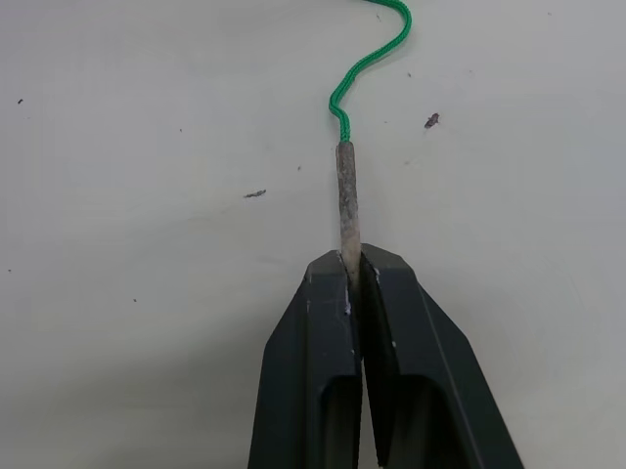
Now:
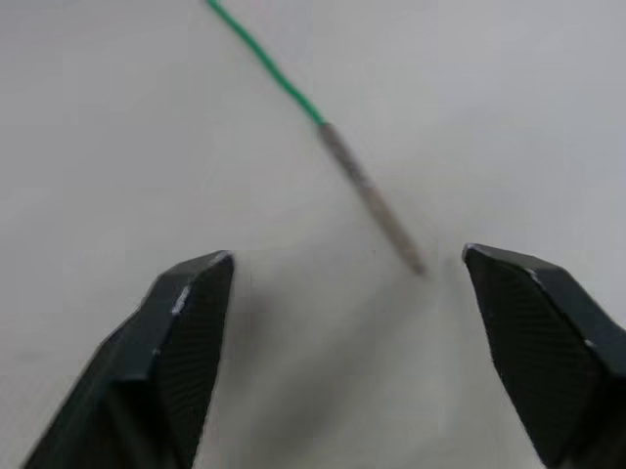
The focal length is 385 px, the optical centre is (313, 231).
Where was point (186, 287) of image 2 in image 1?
on the gripper
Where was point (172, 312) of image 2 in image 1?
on the gripper
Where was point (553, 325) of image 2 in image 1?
on the gripper
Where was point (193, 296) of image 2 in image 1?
on the gripper
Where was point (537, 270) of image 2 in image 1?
on the gripper
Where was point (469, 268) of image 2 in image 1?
on the gripper
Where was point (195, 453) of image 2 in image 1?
on the gripper
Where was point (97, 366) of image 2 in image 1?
on the gripper
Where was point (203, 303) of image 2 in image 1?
on the gripper
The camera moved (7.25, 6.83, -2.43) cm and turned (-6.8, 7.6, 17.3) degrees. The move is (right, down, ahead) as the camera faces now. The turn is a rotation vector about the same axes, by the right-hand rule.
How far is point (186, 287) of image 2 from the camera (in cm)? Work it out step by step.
In image 1: it moves with the camera, so can't triangulate
Estimated depth ≈ 7.0 cm
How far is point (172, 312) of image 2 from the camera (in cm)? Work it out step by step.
In image 1: it moves with the camera, so can't triangulate
Estimated depth ≈ 6.5 cm
